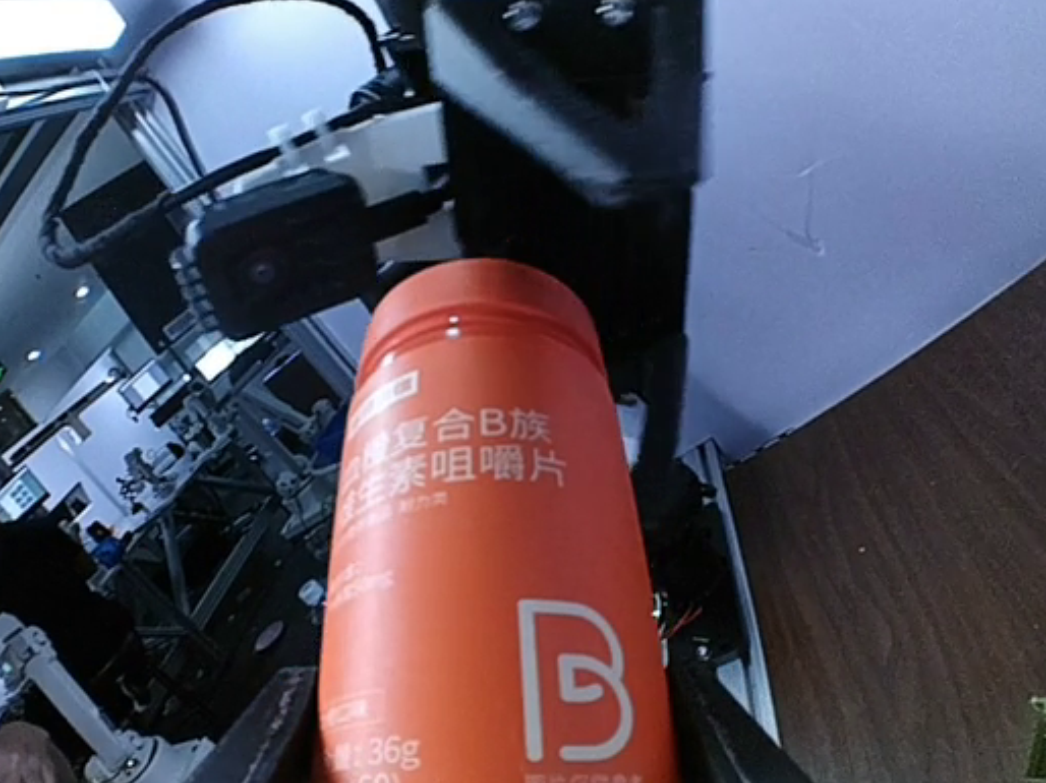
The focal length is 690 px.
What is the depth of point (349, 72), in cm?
65.5
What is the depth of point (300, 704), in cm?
8.0
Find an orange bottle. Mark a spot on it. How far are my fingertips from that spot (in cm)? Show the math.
Where the fingertips would meet: pixel (495, 704), depth ≈ 9.2 cm
Orange bottle: pixel (495, 694), depth ≈ 6.9 cm
Ahead = object depth - fingertip depth = 6.9 - 9.2 = -2.3 cm
Right of the fingertips ≈ 0.0 cm
Down from the fingertips ≈ -1.5 cm
Total distance = sqrt(ahead^2 + right^2 + down^2) = sqrt((-2.3)^2 + 0.0^2 + (-1.5)^2) = 2.7 cm
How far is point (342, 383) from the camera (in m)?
0.777
